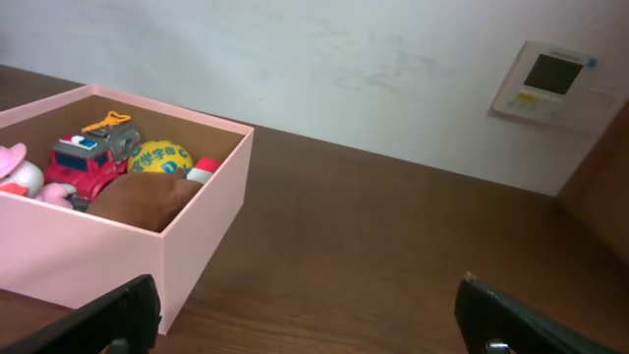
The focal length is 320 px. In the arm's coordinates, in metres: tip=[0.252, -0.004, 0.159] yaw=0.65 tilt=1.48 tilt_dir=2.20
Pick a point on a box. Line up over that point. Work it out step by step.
Box: at (73, 254)
Where the gripper would land: below the picture
Error right in the picture ≈ -0.136 m
Error up in the picture ≈ 0.087 m
Picture right, in the arm's axes = (cos(yaw), sin(yaw)) = (cos(0.65), sin(0.65)) = (0.796, 0.605)
Picture up, in the arm's axes = (-sin(yaw), cos(yaw)) = (-0.605, 0.796)
Move = error right × picture right + error up × picture up = -0.136 × (0.796, 0.605) + 0.087 × (-0.605, 0.796) = (-0.161, -0.013) m
New position = tip + move = (0.252, -0.004) + (-0.161, -0.013) = (0.091, -0.017) m
Distance to move = √((-0.161)² + (-0.013)²) = 0.162 m
Lined up before the move (within 0.02 m)? 0.162 ≥ 0.02, so no
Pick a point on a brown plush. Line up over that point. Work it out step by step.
Brown plush: at (144, 197)
Where the gripper would land: below the picture
Error right in the picture ≈ -0.117 m
Error up in the picture ≈ 0.148 m
Picture right, in the arm's axes = (cos(yaw), sin(yaw)) = (cos(0.65), sin(0.65)) = (0.796, 0.605)
Picture up, in the arm's axes = (-sin(yaw), cos(yaw)) = (-0.605, 0.796)
Move = error right × picture right + error up × picture up = -0.117 × (0.796, 0.605) + 0.148 × (-0.605, 0.796) = (-0.183, 0.047) m
New position = tip + move = (0.252, -0.004) + (-0.183, 0.047) = (0.069, 0.043) m
Distance to move = √((-0.183)² + 0.047²) = 0.189 m
Lined up before the move (within 0.02 m)? 0.189 ≥ 0.02, so no
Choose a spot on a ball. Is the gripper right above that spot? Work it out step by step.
Ball: at (160, 156)
Where the gripper would land: below the picture
Error right in the picture ≈ -0.137 m
Error up in the picture ≈ 0.227 m
Picture right, in the arm's axes = (cos(yaw), sin(yaw)) = (cos(0.65), sin(0.65)) = (0.796, 0.605)
Picture up, in the arm's axes = (-sin(yaw), cos(yaw)) = (-0.605, 0.796)
Move = error right × picture right + error up × picture up = -0.137 × (0.796, 0.605) + 0.227 × (-0.605, 0.796) = (-0.246, 0.098) m
New position = tip + move = (0.252, -0.004) + (-0.246, 0.098) = (0.006, 0.094) m
Distance to move = √((-0.246)² + 0.098²) = 0.265 m
Lined up (within 0.02 m)? 0.265 ≥ 0.02, so no
